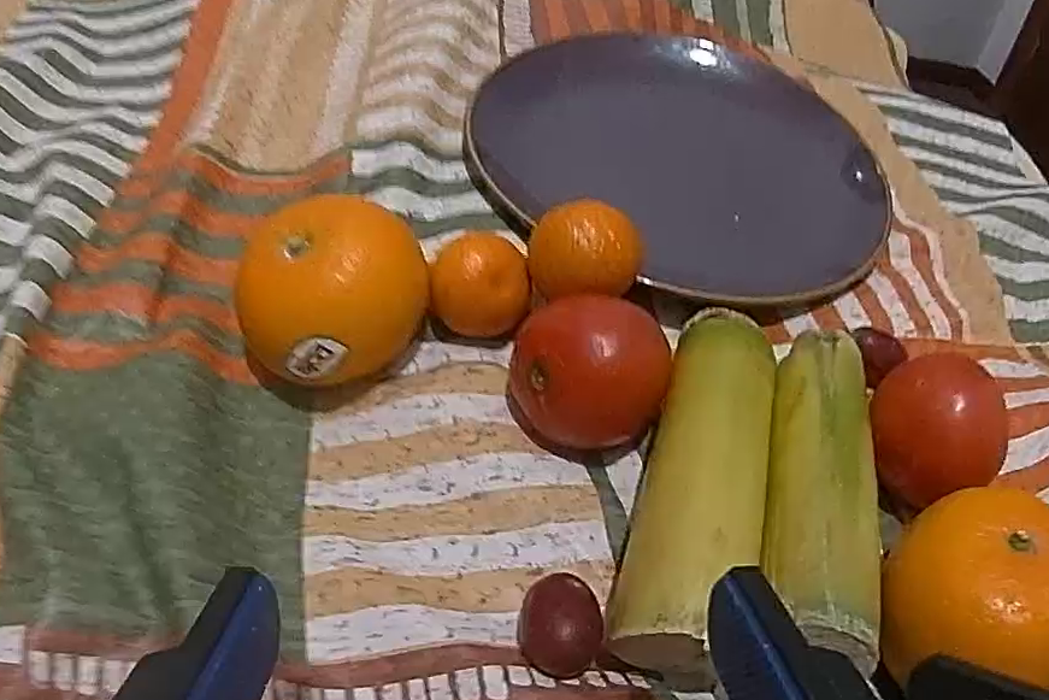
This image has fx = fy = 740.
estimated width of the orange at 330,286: 60mm
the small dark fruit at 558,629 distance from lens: 166mm
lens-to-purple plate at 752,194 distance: 314mm
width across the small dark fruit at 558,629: 20mm
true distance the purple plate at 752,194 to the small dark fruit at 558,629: 229mm
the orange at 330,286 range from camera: 212mm
